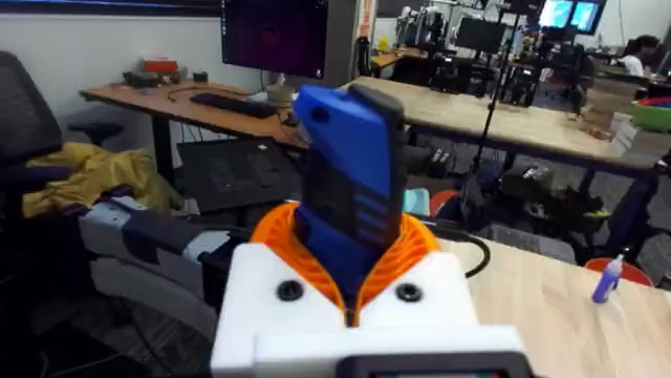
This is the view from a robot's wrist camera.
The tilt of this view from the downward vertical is 60°.
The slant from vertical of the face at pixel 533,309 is 90°.
